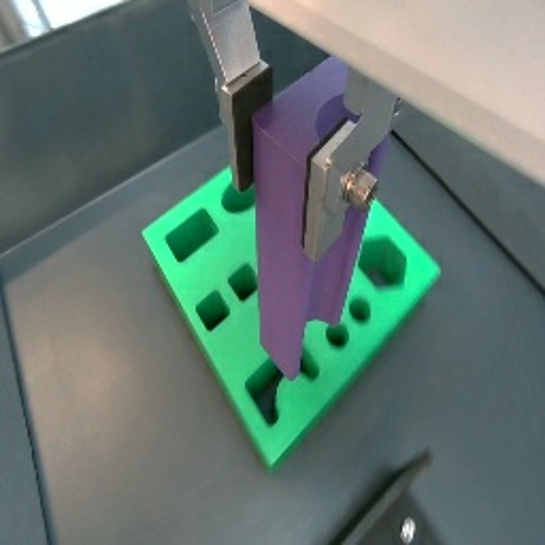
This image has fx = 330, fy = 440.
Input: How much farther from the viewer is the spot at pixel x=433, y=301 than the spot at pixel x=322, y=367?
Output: around 82 millimetres
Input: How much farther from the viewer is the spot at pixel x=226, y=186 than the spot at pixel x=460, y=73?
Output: around 326 millimetres
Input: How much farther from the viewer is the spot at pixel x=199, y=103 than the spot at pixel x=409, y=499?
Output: around 172 millimetres
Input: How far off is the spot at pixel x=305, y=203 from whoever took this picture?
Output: around 128 millimetres
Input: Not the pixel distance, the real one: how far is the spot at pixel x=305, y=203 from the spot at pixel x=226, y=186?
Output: around 274 millimetres
